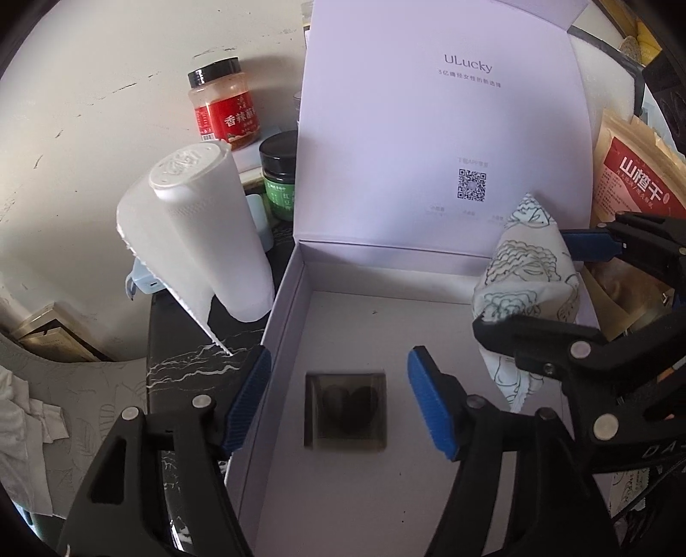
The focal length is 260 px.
<question>Is it the point at 205,314 or the point at 194,181 that's closer to the camera?</question>
<answer>the point at 194,181</answer>
<question>Report the depth value at the point at 213,319. Roughly is fine.</question>
<answer>0.21 metres</answer>
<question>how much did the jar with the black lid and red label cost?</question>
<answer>Can't tell, the photo doesn't show what it cost.</answer>
<question>The red-labelled jar @ 224,105 or the QR code @ 471,185: which one is nearer the camera?</question>
<answer>the QR code</answer>
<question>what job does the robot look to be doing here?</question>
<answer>It looks like a robot arm is putting a patterned, wrapped item into an open box or taking it out.</answer>
<question>From where this photo was taken, how far away is the point at 534,184? Roughly is fine.</question>
<answer>0.13 metres</answer>
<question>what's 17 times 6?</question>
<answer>17 times 6 is 102.</answer>
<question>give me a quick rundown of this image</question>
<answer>Black grippers with blue pads work around an open pale lilac box on a dark marbled surface, one holding a patterned wrapped item, with jars, a white paper roll and a pouch nearby.</answer>
